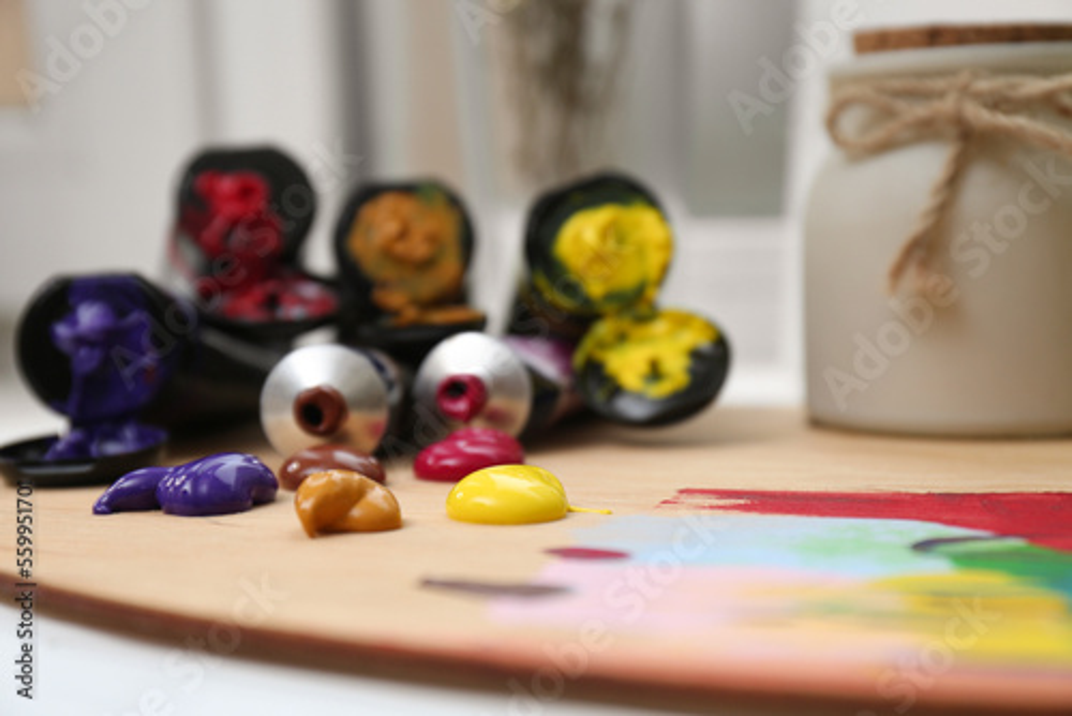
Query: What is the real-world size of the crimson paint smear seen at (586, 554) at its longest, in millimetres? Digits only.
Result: 14
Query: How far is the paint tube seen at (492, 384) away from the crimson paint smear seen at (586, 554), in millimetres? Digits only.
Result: 94
